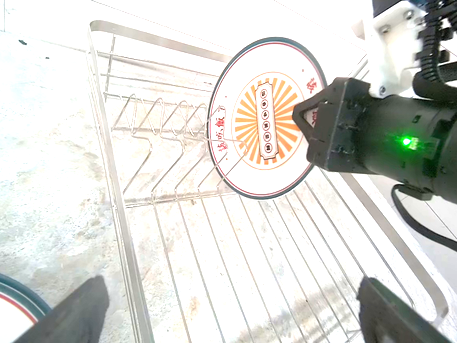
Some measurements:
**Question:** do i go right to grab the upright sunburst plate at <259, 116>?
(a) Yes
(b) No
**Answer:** (a) Yes

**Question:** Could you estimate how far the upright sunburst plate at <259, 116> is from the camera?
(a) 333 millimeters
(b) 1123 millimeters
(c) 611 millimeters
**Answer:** (a) 333 millimeters

